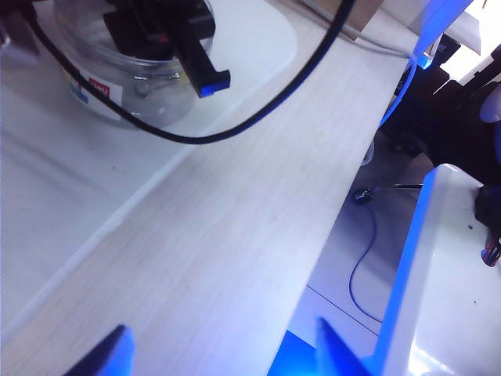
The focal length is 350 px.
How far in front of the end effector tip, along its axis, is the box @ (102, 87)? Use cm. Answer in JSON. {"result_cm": 16.6}
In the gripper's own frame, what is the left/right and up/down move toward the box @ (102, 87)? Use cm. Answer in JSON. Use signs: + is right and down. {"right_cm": -9.1, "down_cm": -2.5}
